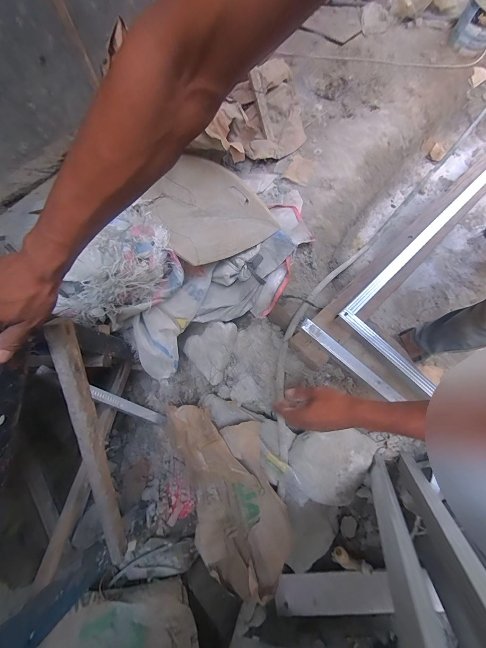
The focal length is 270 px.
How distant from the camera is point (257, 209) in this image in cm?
92.8

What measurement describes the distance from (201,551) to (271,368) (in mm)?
482

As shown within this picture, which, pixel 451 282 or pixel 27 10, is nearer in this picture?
pixel 27 10

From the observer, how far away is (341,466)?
2.023ft

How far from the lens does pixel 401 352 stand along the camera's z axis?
31.07 inches

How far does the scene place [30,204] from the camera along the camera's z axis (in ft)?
3.33

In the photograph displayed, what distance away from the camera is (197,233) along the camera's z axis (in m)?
0.83

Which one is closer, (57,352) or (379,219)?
(57,352)

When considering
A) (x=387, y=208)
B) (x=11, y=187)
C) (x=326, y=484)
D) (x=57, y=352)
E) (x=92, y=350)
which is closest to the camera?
(x=57, y=352)

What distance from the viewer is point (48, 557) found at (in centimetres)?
50.1

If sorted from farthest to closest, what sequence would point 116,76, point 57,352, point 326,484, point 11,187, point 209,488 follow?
point 11,187
point 209,488
point 326,484
point 57,352
point 116,76

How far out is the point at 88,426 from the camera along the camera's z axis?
492 mm

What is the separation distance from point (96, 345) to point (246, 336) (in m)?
0.40

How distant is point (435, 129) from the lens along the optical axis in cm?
130.1

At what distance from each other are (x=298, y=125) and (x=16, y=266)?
1.18 metres

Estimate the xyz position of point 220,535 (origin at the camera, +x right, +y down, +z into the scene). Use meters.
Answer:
(-0.055, 0.528, 0.681)

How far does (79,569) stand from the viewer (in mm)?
519

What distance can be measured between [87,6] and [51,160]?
18.79 inches

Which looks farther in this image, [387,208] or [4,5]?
[387,208]

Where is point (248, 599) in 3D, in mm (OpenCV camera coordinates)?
(11, 602, 597)

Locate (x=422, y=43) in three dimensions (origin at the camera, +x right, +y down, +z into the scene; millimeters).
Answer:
(883, -1380, 1342)

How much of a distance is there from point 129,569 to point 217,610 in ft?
0.87

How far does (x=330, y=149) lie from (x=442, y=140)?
27.10 inches
